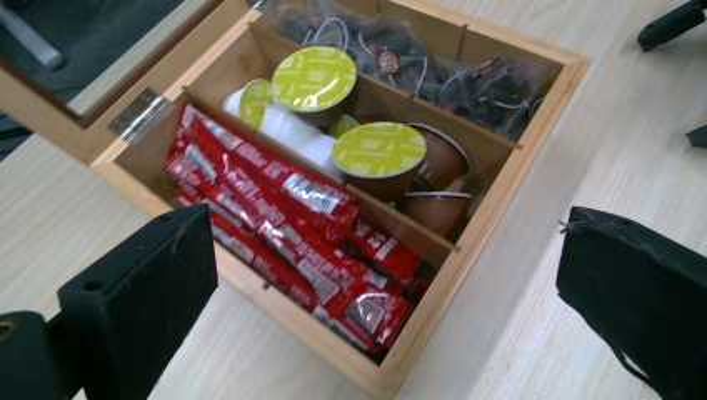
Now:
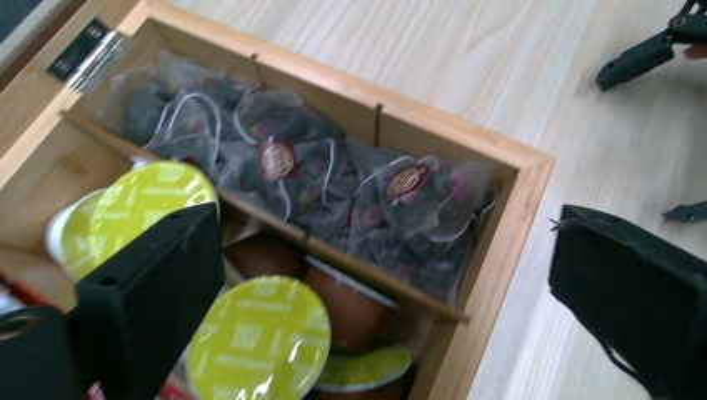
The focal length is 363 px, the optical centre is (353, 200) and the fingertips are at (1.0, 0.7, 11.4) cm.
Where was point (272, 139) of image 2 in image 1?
[386, 48]
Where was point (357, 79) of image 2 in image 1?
[451, 10]
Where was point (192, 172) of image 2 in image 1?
[339, 52]
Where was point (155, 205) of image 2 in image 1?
[316, 67]
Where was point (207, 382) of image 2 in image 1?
[346, 161]
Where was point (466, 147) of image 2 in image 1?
[526, 51]
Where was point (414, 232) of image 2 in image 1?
[486, 98]
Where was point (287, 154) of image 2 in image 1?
[395, 59]
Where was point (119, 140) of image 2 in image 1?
[286, 40]
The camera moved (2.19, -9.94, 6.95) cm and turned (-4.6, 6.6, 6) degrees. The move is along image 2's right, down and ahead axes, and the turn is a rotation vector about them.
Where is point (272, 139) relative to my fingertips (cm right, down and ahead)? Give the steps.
In image 1: (386, 48)
Lens distortion: small
Corrected for the turn = (386, 48) rotated by (4.6, -6.6, -6) degrees = (326, 12)
Parallax in y = 12 − 139 = -127 px
Pixels from centre = 12 − 200 = -188 px
Depth = (focal length × move down − pixels from centre × move ahead) / parallax = (363 × (-9.94) − (-188) × 6.95) / (-127) = (-3608.22 − (-1306.6)) / (-127) = -2301.62 / (-127) = 18.1 cm
Right of the camera = (x − centre x) × depth / focal length = (272 − 353) × 18.1 / 363 = -4.0 cm
Down from the camera = (y − centre y) × depth / focal length = (139 − 200) × 18.1 / 363 = -3.0 cm
From the fingertips = (right, down, depth) − fingertips = (-4.0, -3.0, 18.1) − (1.0, 0.7, 11.4) = (-5.0, -3.7, 6.7) cm
Would closing now pinch that exact spot? no
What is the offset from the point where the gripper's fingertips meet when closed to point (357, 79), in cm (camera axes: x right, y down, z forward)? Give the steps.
In image 1: (451, 10)
Lens distortion: small
Corrected for the turn = (451, 10) rotated by (4.6, -6.6, -6) degrees = (389, -32)
Parallax in y = -32 − 79 = -111 px
Pixels from centre = -32 − 200 = -232 px
Depth = (focal length × move down − pixels from centre × move ahead) / parallax = (363 × (-9.94) − (-232) × 6.95) / (-111) = (-3608.22 − (-1612.4)) / (-111) = -1995.82 / (-111) = 18.0 cm
Right of the camera = (x − centre x) × depth / focal length = (357 − 353) × 18.0 / 363 = 0.2 cm
Down from the camera = (y − centre y) × depth / focal length = (79 − 200) × 18.0 / 363 = -6.0 cm
From the fingertips = (right, down, depth) − fingertips = (0.2, -6.0, 18.0) − (1.0, 0.7, 11.4) = (-0.8, -6.7, 6.6) cm
Would closing now pinch that exact spot? no
